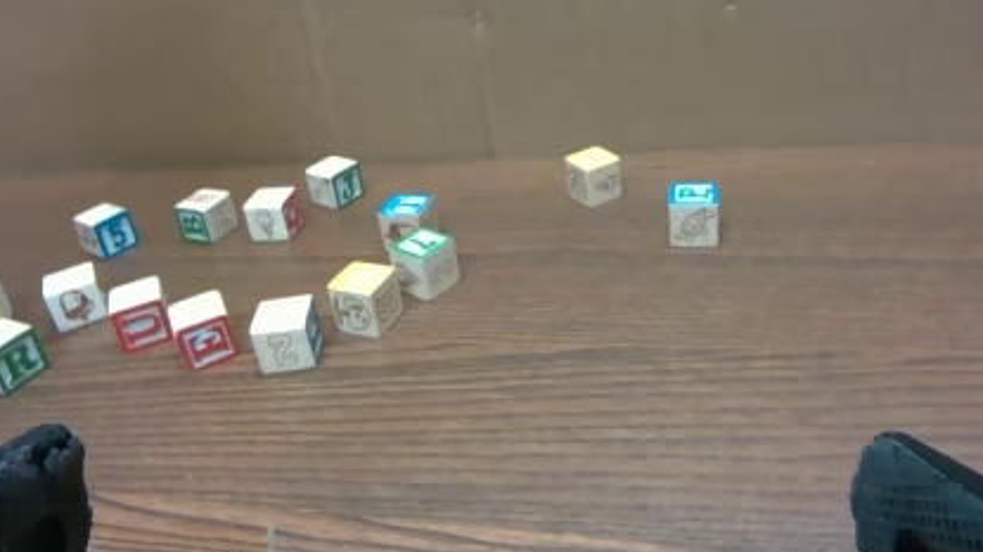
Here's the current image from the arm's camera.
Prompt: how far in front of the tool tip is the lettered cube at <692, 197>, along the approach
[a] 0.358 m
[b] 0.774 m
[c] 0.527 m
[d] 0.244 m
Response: a

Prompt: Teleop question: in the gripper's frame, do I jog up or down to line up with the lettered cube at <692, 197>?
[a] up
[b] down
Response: b

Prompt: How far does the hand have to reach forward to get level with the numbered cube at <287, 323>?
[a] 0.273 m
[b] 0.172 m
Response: a

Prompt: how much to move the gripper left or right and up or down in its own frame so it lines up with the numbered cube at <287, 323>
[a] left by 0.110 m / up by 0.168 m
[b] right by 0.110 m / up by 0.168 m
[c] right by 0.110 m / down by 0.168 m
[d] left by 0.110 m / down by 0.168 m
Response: d

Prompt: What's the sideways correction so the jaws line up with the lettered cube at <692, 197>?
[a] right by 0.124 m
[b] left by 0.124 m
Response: a

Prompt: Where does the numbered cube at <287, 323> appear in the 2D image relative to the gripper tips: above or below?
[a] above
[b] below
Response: a

